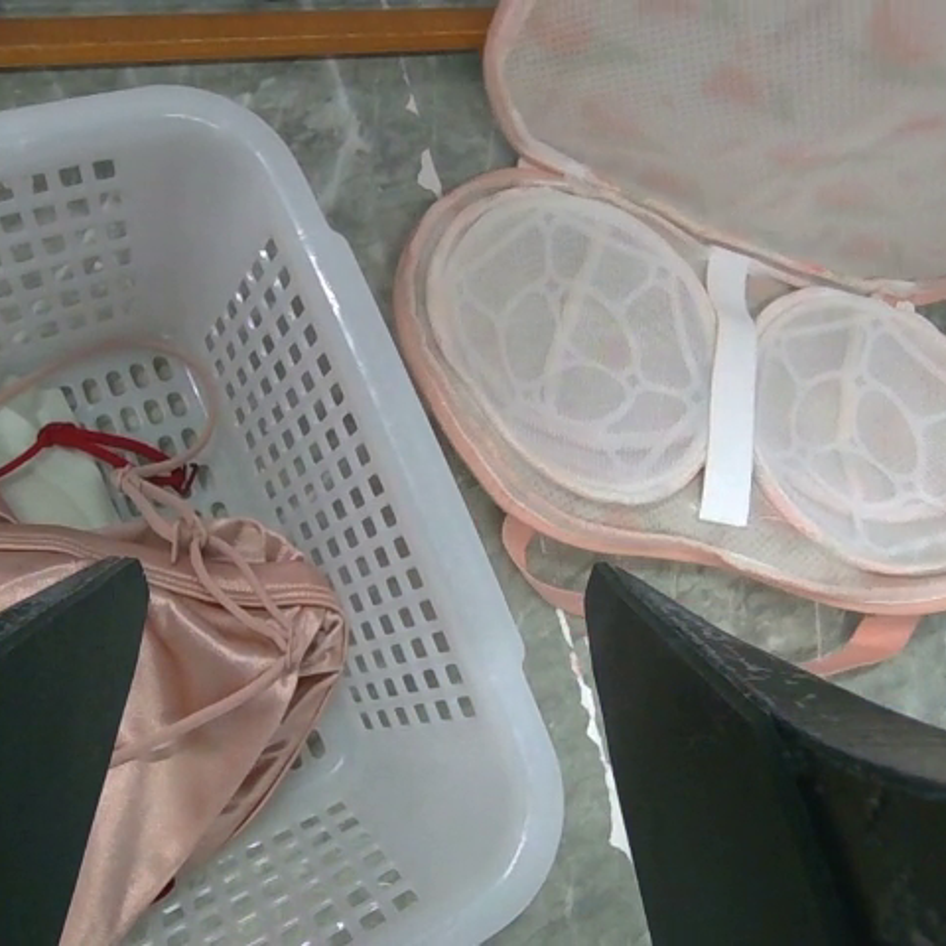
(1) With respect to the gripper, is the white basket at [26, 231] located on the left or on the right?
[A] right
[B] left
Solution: B
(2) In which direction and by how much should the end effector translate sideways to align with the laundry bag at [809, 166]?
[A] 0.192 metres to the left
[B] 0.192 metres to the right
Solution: B
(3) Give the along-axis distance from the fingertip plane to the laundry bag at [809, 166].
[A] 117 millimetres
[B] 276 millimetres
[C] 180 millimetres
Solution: B
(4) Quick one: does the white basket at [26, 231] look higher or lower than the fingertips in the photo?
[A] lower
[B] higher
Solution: B
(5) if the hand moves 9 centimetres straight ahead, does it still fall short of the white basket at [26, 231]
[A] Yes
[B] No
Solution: A
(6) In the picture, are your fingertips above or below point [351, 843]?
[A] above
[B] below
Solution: A
